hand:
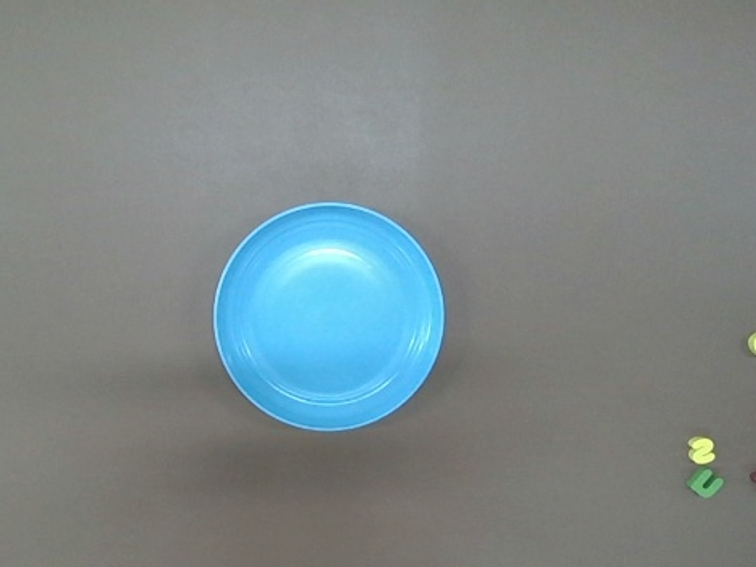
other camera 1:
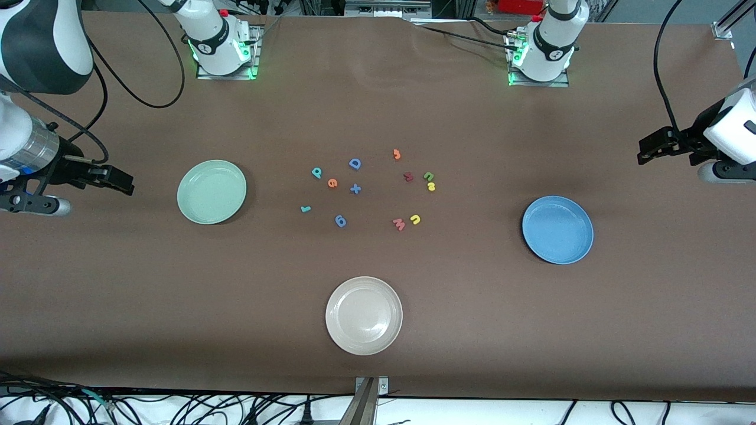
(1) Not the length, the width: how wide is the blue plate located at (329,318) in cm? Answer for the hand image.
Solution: 19.7 cm
